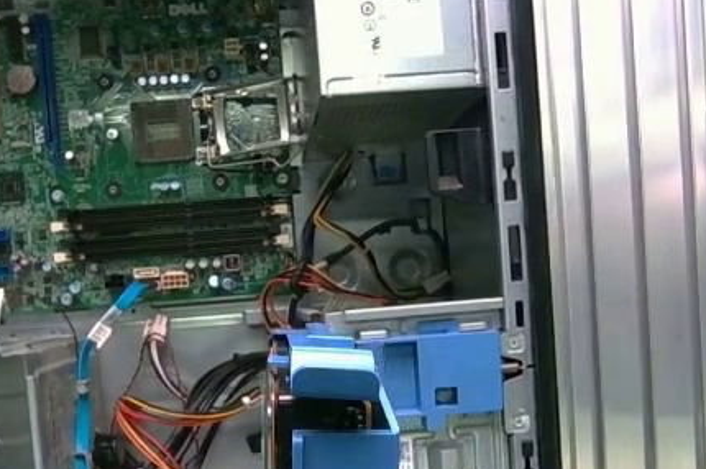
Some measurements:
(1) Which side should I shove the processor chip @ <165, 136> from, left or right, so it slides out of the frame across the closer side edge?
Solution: right
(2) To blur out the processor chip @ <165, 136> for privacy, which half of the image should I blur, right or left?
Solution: left
